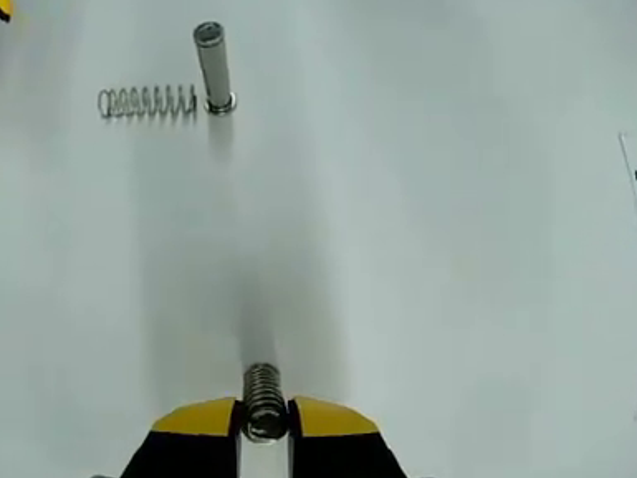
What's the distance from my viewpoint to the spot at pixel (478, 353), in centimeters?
roughly 17.4 centimeters
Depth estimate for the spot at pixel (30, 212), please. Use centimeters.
roughly 13.7 centimeters
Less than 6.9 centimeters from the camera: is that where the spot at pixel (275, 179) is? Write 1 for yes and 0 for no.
0
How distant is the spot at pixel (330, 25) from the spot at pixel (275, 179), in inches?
roughly 4.3 inches
